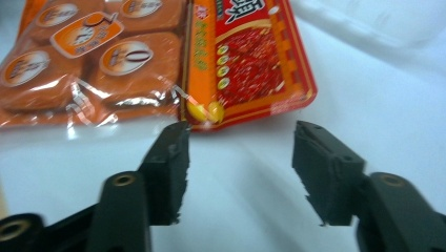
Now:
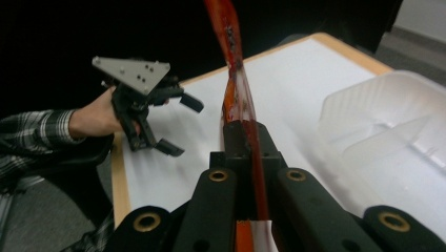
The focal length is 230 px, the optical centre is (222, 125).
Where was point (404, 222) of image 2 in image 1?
on the gripper
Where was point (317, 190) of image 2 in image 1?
on the gripper
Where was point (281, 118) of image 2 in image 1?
out of view
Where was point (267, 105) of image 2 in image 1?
out of view
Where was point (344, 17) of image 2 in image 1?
out of view
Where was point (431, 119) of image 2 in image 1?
out of view
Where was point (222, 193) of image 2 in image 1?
on the gripper
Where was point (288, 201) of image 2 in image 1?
on the gripper
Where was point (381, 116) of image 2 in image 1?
out of view
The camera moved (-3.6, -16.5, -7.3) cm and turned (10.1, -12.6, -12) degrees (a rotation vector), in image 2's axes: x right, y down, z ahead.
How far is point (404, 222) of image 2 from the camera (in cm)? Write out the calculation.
Match in image 1: it moves with the camera, so can't triangulate
Estimated depth ≈ 5.5 cm
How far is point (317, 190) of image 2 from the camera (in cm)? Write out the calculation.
Match in image 1: it moves with the camera, so can't triangulate
Estimated depth ≈ 6.4 cm
